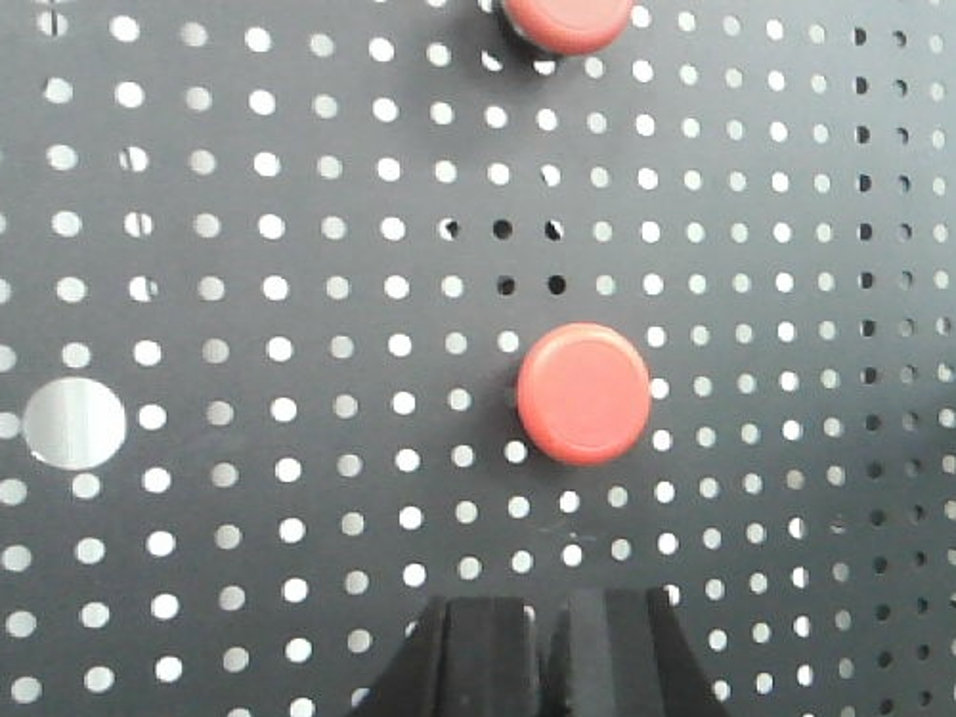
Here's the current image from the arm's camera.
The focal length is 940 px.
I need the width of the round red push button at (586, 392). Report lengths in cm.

Approximately 3.8 cm.

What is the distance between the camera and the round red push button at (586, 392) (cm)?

Approximately 25.1 cm.

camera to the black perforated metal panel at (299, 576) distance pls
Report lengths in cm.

Approximately 24.8 cm.

